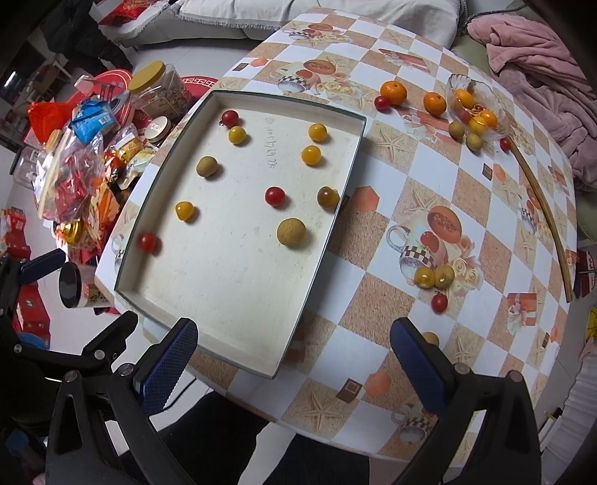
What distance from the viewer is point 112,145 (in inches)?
16.44

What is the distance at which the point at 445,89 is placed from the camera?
0.836 ft

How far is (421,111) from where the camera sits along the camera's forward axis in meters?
0.251

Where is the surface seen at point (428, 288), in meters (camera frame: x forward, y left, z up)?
(0.221, -0.151, -0.037)

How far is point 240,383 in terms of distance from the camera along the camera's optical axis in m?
0.217

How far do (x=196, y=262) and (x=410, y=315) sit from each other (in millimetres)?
243

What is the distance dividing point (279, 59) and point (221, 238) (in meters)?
0.322

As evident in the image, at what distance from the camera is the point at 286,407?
20.8 cm

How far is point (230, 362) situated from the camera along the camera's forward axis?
19.0 centimetres

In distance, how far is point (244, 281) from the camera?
9.12 inches

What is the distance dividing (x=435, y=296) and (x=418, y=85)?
332mm

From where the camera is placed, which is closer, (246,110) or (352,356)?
(352,356)

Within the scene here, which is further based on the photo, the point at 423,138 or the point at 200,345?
the point at 423,138

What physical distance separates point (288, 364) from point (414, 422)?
177mm

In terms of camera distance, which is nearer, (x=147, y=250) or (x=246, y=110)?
(x=147, y=250)

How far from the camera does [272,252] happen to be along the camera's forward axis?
0.234 metres

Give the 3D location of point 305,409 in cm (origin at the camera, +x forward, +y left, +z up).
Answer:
(20.6, -1.3, -16.7)
